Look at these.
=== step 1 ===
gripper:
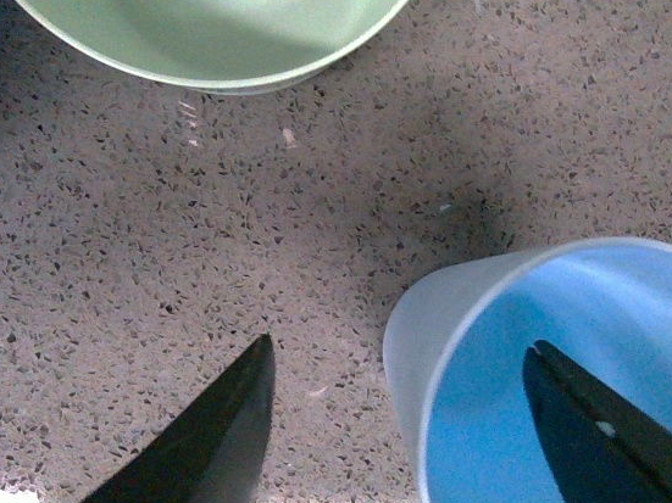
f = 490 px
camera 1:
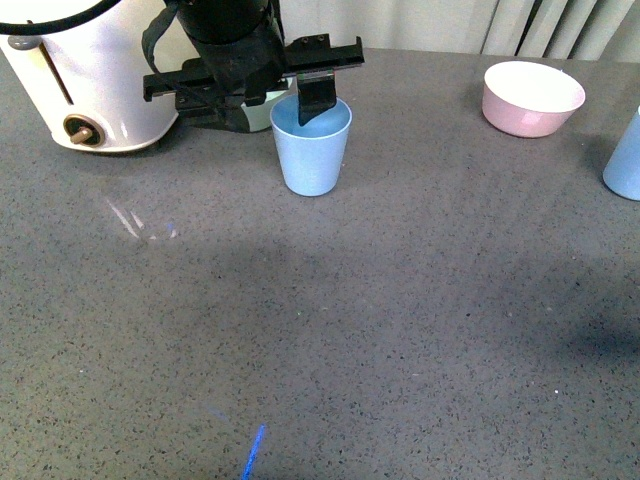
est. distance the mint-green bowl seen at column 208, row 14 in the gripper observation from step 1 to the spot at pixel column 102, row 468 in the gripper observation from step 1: 14.9 cm.
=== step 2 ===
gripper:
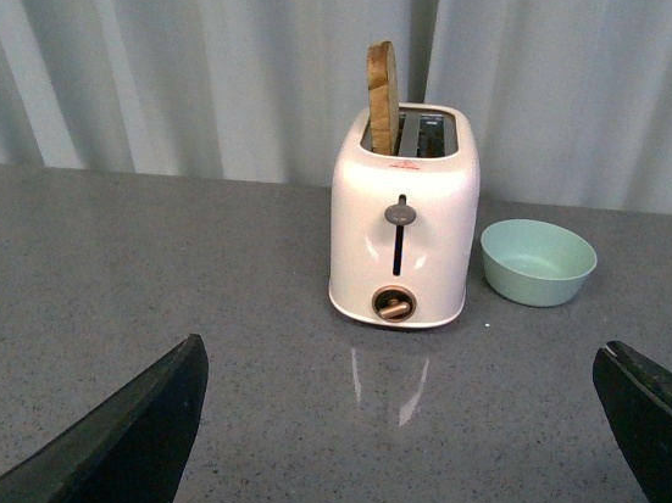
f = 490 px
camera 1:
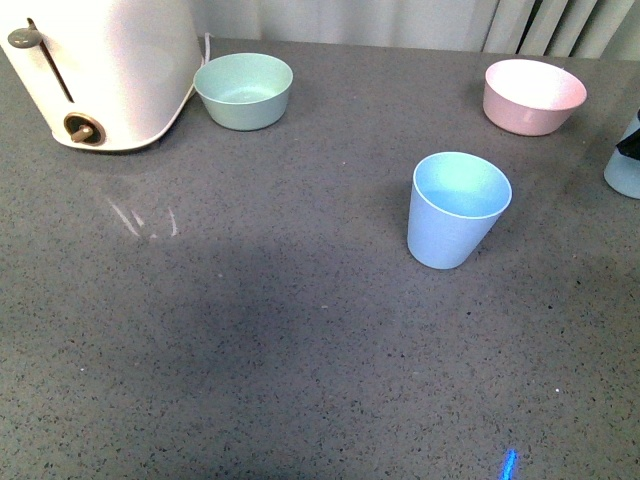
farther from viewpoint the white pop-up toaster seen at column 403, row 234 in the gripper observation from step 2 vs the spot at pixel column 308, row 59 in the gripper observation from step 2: The spot at pixel column 308, row 59 in the gripper observation from step 2.
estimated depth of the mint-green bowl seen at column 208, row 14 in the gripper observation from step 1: 15.8 cm.
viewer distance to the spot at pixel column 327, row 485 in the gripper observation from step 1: 16.5 cm.
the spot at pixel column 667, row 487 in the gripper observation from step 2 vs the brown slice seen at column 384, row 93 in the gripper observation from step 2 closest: The spot at pixel column 667, row 487 in the gripper observation from step 2.
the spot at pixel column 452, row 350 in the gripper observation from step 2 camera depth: 44.1 cm.
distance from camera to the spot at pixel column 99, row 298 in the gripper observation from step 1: 15.7 cm.
